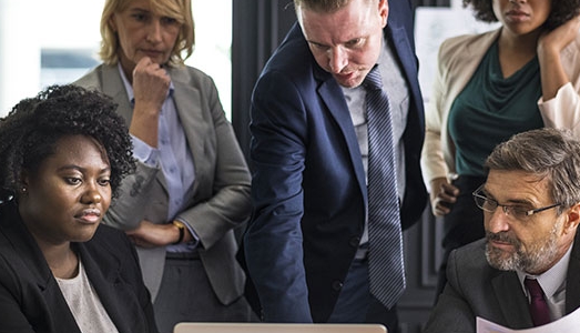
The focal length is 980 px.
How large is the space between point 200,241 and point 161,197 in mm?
170

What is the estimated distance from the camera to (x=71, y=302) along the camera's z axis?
7.35 ft

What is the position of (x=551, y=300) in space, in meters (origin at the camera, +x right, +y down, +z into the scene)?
(0.59, 0.30, 2.23)

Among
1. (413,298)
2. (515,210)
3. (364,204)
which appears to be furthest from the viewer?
(413,298)

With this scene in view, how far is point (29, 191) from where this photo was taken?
225 cm

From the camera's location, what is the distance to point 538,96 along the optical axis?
108 inches

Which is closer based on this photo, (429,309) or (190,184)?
(190,184)

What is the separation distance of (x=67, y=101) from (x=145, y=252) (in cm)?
62

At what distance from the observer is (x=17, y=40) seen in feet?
13.0

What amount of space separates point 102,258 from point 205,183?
0.60 m

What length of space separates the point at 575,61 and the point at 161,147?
1206 millimetres

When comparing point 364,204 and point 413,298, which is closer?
point 364,204

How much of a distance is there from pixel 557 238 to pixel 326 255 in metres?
0.67

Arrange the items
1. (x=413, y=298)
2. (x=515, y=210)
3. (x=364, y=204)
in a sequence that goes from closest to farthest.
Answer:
(x=515, y=210), (x=364, y=204), (x=413, y=298)

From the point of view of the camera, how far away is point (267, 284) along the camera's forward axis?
95.6 inches

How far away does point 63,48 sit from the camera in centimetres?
396

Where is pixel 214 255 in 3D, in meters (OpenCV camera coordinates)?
(-0.22, 0.26, 2.89)

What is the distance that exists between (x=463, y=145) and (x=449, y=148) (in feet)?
0.38

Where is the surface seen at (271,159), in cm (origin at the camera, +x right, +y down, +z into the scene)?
(-5, -2, 252)

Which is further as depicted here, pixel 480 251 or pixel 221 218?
pixel 221 218

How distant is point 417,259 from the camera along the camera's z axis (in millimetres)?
3970

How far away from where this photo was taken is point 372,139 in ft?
8.70

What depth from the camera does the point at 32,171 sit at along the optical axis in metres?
2.26
